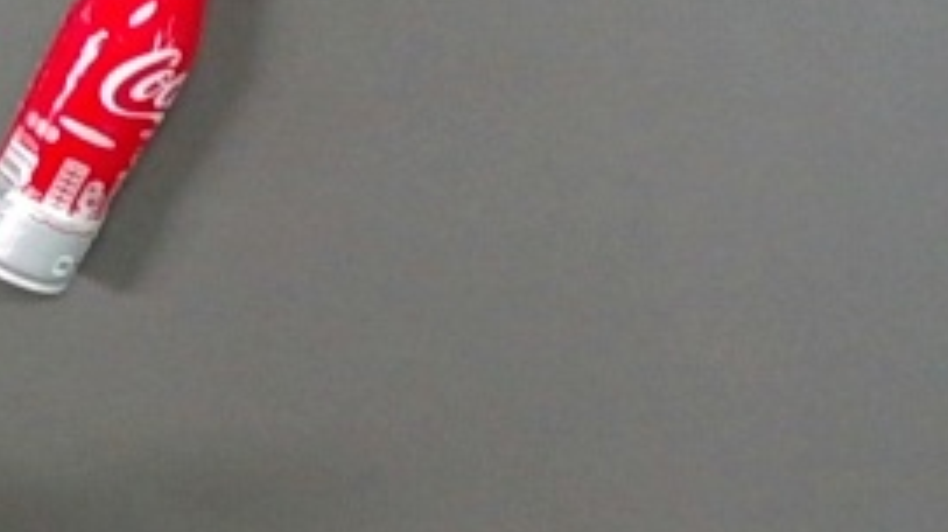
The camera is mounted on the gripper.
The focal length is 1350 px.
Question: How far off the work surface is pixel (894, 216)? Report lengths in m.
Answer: 0.000

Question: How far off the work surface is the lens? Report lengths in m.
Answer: 0.582

